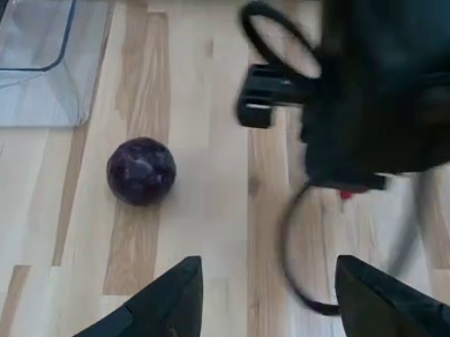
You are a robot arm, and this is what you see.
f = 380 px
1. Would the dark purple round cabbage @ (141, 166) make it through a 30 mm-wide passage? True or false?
false
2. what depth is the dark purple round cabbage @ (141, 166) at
~338 mm
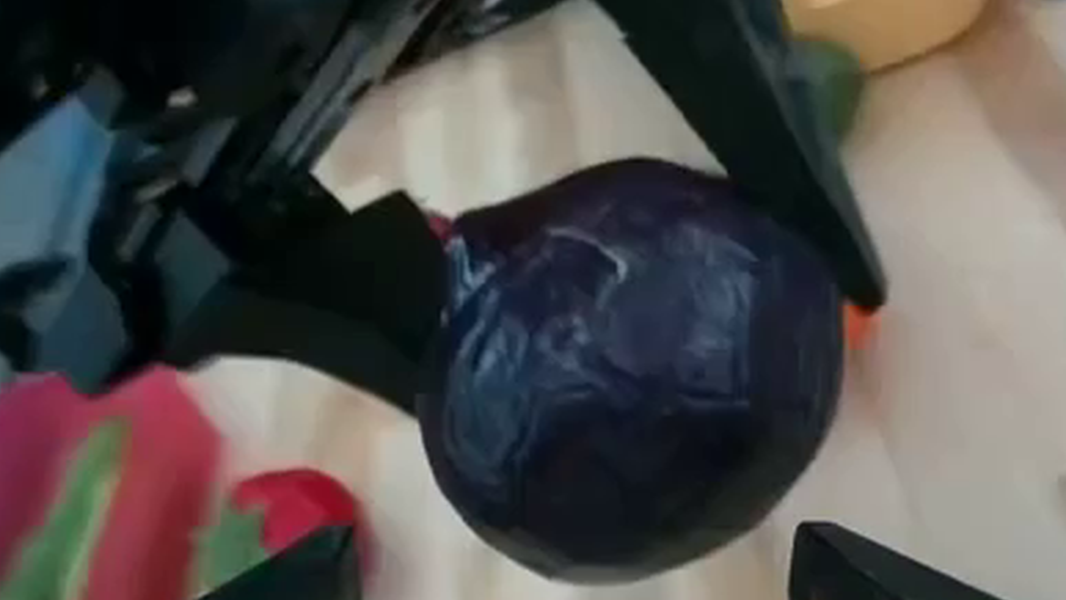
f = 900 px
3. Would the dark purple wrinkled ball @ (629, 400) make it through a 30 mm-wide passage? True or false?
false
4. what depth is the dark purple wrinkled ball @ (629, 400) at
~106 mm
